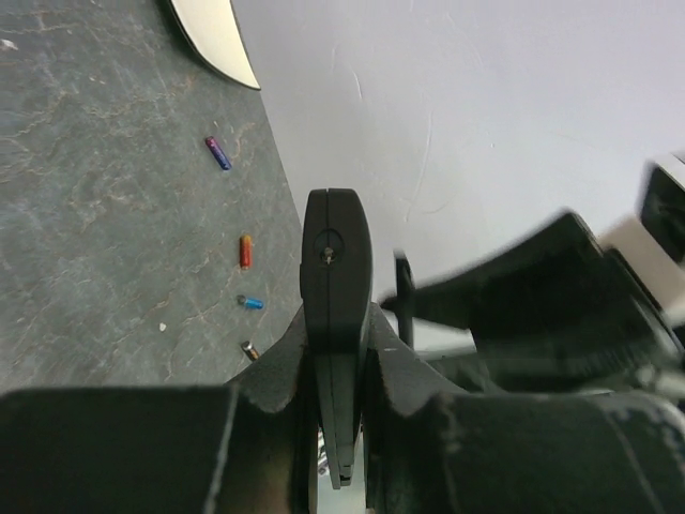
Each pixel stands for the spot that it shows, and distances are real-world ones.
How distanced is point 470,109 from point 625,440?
77.5 cm

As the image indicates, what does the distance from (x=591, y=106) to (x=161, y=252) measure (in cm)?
72.0

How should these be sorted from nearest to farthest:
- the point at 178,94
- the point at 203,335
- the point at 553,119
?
the point at 203,335 → the point at 178,94 → the point at 553,119

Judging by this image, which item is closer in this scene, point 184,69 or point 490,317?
point 490,317

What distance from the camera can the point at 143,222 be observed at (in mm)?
331

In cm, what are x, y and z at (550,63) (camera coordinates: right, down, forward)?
(33.9, -32.7, 69.9)

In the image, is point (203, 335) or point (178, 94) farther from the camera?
point (178, 94)

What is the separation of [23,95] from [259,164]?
1.271ft

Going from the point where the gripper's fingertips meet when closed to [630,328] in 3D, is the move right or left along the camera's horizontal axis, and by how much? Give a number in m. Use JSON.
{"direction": "right", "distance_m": 0.133}

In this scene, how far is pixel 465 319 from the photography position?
269 mm

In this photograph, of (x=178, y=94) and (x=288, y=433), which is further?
(x=178, y=94)

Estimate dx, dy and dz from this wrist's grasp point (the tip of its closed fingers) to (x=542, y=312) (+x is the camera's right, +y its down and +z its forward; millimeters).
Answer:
(109, 10, 81)

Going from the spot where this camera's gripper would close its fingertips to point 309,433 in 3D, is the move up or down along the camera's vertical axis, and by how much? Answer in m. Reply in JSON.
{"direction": "down", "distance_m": 0.020}

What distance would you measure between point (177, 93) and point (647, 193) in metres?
0.42

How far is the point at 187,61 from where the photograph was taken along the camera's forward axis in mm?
476

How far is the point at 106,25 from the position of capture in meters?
0.34

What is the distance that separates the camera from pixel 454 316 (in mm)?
265

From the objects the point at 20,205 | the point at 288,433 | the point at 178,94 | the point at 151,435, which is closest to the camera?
the point at 151,435

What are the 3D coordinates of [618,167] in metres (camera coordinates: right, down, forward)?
(0.470, -0.158, 0.727)

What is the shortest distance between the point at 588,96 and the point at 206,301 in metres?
0.70

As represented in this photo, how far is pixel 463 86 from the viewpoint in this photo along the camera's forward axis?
0.72 meters

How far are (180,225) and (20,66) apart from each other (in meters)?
0.16

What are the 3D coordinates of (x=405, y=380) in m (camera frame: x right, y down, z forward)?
(0.011, 0.024, 0.081)

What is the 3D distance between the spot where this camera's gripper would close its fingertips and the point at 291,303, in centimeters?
47.6

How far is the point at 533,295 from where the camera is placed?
24.1 centimetres

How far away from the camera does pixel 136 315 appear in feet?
0.97

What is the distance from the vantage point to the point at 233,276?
45.8 centimetres
